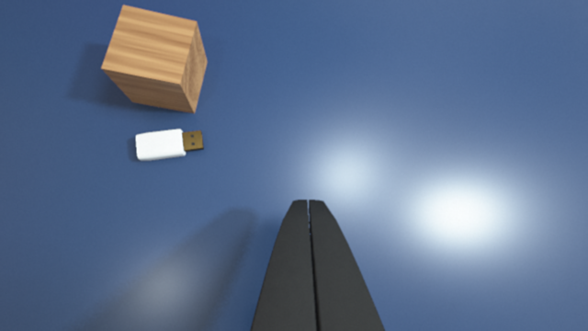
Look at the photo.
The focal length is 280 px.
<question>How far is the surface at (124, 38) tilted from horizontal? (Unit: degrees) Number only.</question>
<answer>0</answer>
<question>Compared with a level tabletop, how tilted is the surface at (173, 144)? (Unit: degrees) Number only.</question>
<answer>0</answer>
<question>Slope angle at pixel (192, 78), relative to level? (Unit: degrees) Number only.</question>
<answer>90</answer>
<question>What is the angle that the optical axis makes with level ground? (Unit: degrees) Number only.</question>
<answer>75</answer>
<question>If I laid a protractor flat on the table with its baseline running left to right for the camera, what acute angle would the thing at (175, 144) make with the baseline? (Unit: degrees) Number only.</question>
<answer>11</answer>
